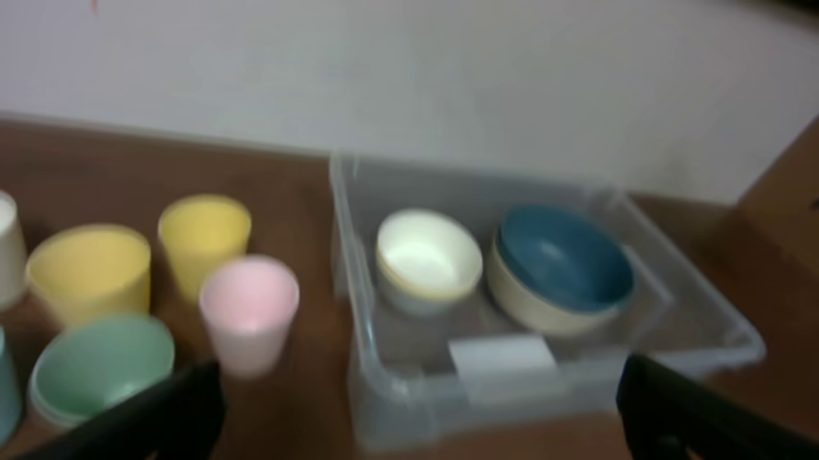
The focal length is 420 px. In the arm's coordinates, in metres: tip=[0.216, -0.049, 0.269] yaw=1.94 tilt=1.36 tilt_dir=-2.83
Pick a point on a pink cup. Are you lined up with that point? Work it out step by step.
Pink cup: pixel (248, 295)
Where the gripper would land if it went straight down: below the picture
Gap right in the picture: about -0.086 m
Gap up in the picture: about 0.201 m
Picture right, in the arm's axes = (cos(yaw), sin(yaw)) = (cos(1.94), sin(1.94)) = (-0.361, 0.933)
Picture up, in the arm's axes = (-sin(yaw), cos(yaw)) = (-0.933, -0.361)
Move = gap right * picture right + gap up * picture up = -0.086 * (-0.361, 0.933) + 0.201 * (-0.933, -0.361) = (-0.156, -0.153) m
Target = tip + move = (0.216, -0.049) + (-0.156, -0.153) = (0.060, -0.202) m
Distance to move = sqrt((-0.156)^2 + (-0.153)^2) = 0.219 m
Lined up (within 0.02 m)? 0.219 >= 0.02, so no
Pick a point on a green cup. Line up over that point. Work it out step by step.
Green cup: pixel (109, 357)
Where the gripper would land if it went straight down: below the picture
Gap right in the picture: about -0.166 m
Gap up in the picture: about 0.126 m
Picture right, in the arm's axes = (cos(yaw), sin(yaw)) = (cos(1.94), sin(1.94)) = (-0.361, 0.933)
Picture up, in the arm's axes = (-sin(yaw), cos(yaw)) = (-0.933, -0.361)
Move = gap right * picture right + gap up * picture up = -0.166 * (-0.361, 0.933) + 0.126 * (-0.933, -0.361) = (-0.058, -0.200) m
Target = tip + move = (0.216, -0.049) + (-0.058, -0.200) = (0.158, -0.249) m
Distance to move = sqrt((-0.058)^2 + (-0.200)^2) = 0.208 m
Lined up already (within 0.02 m)? 0.208 >= 0.02, so no
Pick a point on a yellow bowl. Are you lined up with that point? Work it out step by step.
Yellow bowl: pixel (90, 263)
Where the gripper would land if it went straight down: below the picture
Gap right in the picture: about -0.220 m
Gap up in the picture: about 0.202 m
Picture right, in the arm's axes = (cos(yaw), sin(yaw)) = (cos(1.94), sin(1.94)) = (-0.361, 0.933)
Picture up, in the arm's axes = (-sin(yaw), cos(yaw)) = (-0.933, -0.361)
Move = gap right * picture right + gap up * picture up = -0.220 * (-0.361, 0.933) + 0.202 * (-0.933, -0.361) = (-0.109, -0.278) m
Target = tip + move = (0.216, -0.049) + (-0.109, -0.278) = (0.107, -0.327) m
Distance to move = sqrt((-0.109)^2 + (-0.278)^2) = 0.299 m
Lined up (within 0.02 m)? 0.299 >= 0.02, so no
